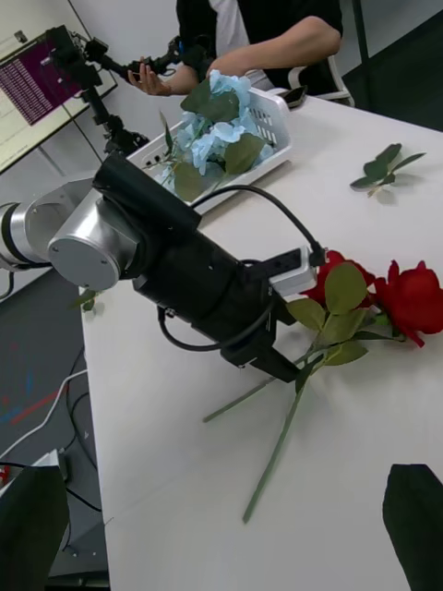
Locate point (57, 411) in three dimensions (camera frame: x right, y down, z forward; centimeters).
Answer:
(-76.5, 55.1, 173.5)

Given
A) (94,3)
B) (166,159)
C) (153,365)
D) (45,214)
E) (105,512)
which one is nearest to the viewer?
(45,214)

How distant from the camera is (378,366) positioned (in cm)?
40.4

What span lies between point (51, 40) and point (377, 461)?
3.784ft

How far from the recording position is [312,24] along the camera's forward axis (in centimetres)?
94.7

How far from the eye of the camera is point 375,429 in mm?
364

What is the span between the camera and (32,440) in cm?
168.8

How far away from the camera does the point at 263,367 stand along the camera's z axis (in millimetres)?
388

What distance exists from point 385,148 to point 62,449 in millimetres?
1627

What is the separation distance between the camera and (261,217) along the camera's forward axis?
681 mm

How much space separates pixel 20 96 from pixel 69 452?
5.639ft

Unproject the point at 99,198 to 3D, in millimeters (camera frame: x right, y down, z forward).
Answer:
(-102, -86, 314)

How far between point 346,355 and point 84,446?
144.1 centimetres

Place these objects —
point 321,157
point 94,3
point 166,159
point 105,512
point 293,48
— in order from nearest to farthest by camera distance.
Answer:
point 105,512 → point 321,157 → point 166,159 → point 293,48 → point 94,3

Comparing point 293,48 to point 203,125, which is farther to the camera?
point 293,48

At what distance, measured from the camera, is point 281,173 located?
2.454ft

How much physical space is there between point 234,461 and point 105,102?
7.760 ft

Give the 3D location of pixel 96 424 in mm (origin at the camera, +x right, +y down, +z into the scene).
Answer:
(-178, 189, 536)

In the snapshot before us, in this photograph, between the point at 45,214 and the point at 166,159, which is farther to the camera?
the point at 166,159

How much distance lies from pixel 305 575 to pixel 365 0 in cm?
309.3

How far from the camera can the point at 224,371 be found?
19.42 inches

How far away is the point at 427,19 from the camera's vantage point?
8.407ft
